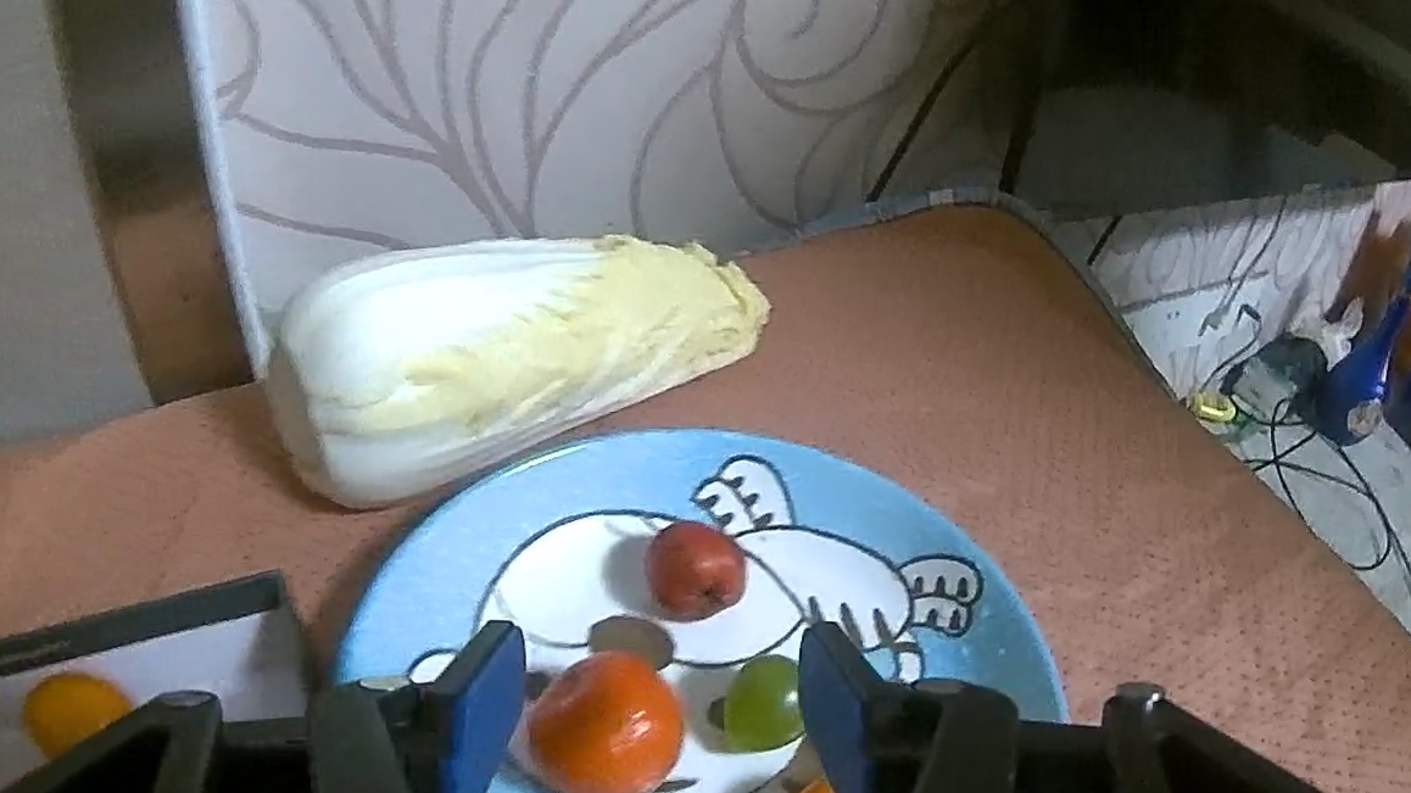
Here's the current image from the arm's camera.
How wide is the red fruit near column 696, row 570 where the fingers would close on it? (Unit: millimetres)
Best guess: 29 millimetres.
